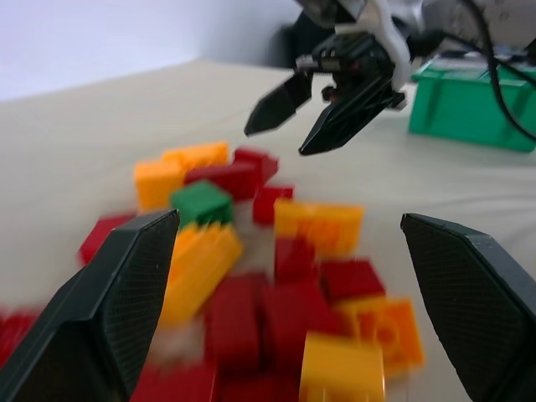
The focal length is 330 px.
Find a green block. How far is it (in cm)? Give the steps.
Pixel: (202, 203)
Opposite edges: (172, 205), (231, 200)
Size in pixels = √((231 - 172)² + (205 - 200)²) = 59 px
Actual size ≈ 4.3 cm
Depth = focal length × actual size / size in pixels = 330 × 4.3 / 59 = 24.1 cm
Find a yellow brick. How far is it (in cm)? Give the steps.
Pixel: (341, 370)
Opposite edges: (302, 367), (382, 367)
Size in pixels = 382 - 302 = 80 px
Actual size ≈ 3.0 cm
Depth = focal length × actual size / size in pixels = 330 × 3.0 / 80 = 12.4 cm
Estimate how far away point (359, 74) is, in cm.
24.1
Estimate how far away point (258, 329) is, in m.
0.144
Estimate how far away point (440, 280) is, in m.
0.082
